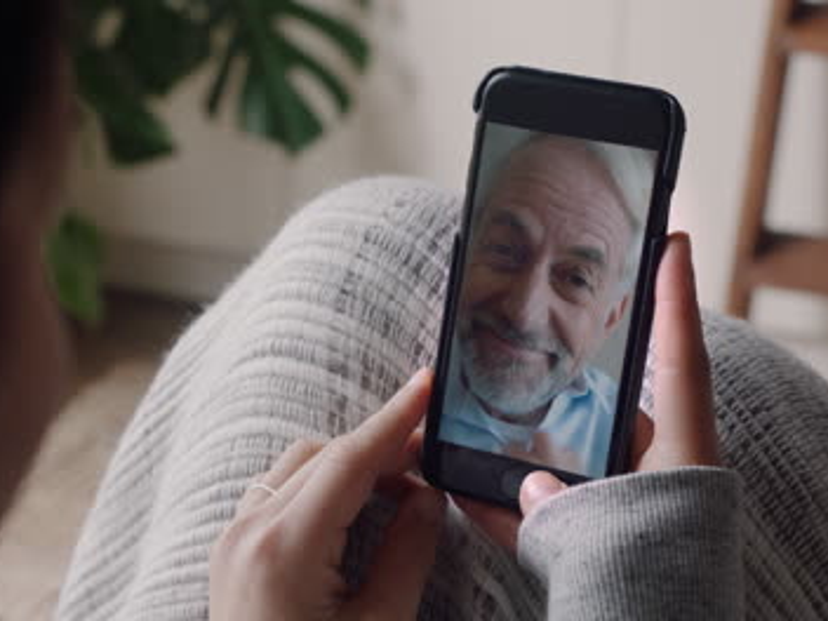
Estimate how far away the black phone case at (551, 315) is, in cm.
61.7
